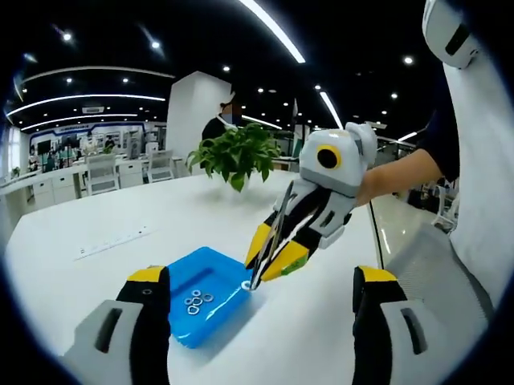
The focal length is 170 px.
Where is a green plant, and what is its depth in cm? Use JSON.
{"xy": [243, 151], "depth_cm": 63.3}
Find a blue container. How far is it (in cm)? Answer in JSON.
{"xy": [206, 270], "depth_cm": 29.8}
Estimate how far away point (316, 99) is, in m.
4.085
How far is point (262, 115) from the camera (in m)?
5.229
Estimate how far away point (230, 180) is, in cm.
67.1
